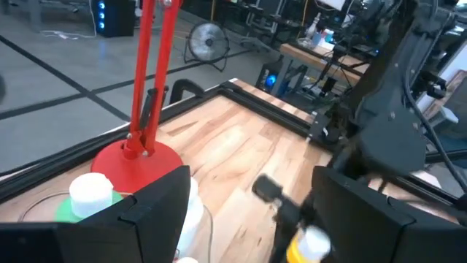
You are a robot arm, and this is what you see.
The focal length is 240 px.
If this photo were turned upside down, would the white cap located at <91, 187> show up to the left or right of the yellow paint bottle located at <309, 249>?
[A] right [B] left
A
If something is placed just left of the white cap located at <91, 187> in the picture, is it on the side of the white cap located at <91, 187> that faces the yellow paint bottle located at <309, 249>?
[A] no [B] yes
A
Suppose you tipped the photo onto its side so its top edge faced right. Which of the yellow paint bottle located at <309, 249> or the white cap located at <91, 187> would sit nearer the left edge?
[A] the white cap [B] the yellow paint bottle
B
Scanning the photo from top to bottom, do you reach the white cap located at <91, 187> before the yellow paint bottle located at <309, 249>?
[A] no [B] yes
B
